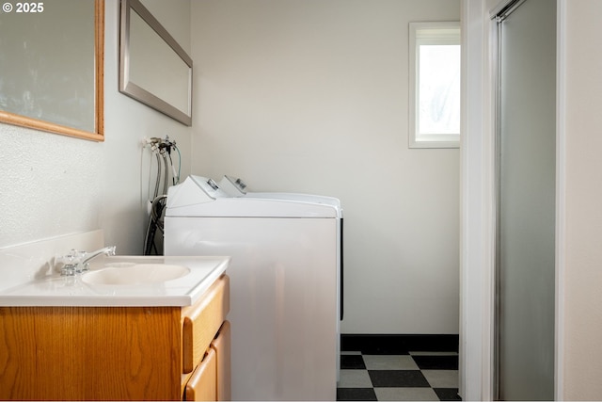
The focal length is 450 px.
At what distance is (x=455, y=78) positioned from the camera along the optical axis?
3.19 metres

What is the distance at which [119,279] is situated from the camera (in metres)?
1.54

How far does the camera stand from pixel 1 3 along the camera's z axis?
4.10ft

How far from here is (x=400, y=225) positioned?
10.2ft

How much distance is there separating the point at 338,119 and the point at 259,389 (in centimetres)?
180

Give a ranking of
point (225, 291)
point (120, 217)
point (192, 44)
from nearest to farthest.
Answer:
point (225, 291) < point (120, 217) < point (192, 44)

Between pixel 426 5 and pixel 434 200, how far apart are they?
4.36ft

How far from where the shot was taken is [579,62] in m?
1.43

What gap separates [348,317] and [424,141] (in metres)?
1.32

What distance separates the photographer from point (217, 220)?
6.82ft

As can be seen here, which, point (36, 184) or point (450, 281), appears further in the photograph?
point (450, 281)

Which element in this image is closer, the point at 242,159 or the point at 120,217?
the point at 120,217

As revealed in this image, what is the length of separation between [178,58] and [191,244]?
4.17ft

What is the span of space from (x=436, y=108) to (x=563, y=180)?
70.2 inches

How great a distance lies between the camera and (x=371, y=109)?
3096 millimetres

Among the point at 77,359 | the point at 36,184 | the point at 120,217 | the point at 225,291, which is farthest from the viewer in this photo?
the point at 120,217

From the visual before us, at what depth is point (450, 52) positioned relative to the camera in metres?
3.18

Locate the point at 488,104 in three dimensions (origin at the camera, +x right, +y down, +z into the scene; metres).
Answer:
(0.92, -0.47, 2.21)

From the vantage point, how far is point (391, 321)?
123 inches

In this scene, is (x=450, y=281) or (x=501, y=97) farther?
(x=450, y=281)

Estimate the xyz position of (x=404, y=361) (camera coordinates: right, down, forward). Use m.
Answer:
(0.68, 1.04, 2.94)

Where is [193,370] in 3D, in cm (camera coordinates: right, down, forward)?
(-29, 45, 120)

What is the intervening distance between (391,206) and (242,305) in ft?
4.68
